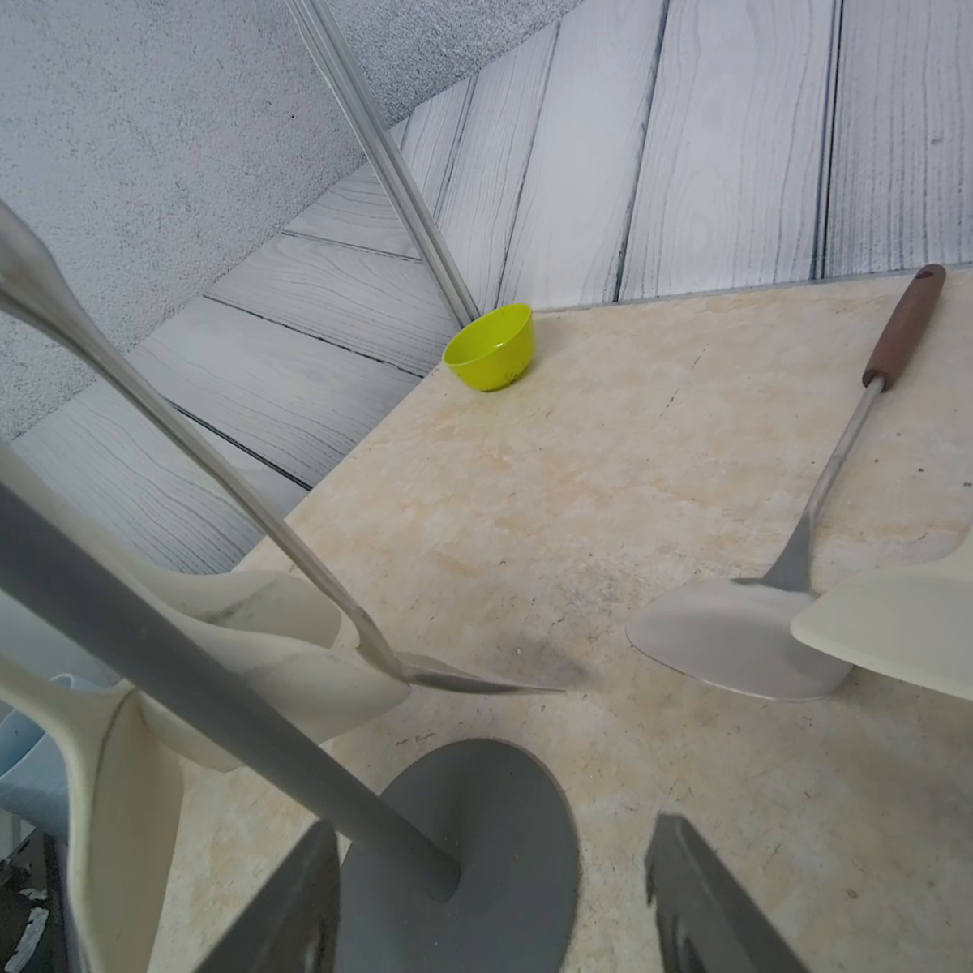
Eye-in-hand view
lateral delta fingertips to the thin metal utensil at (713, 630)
right 10.5 cm
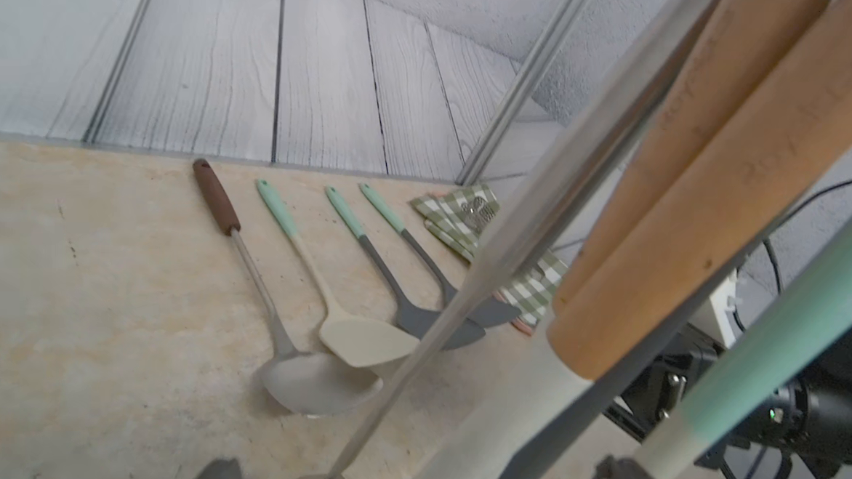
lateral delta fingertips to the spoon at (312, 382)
left 8.6 cm
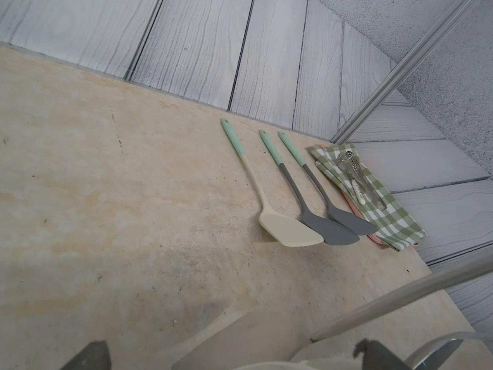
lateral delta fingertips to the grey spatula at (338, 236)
right 19.2 cm
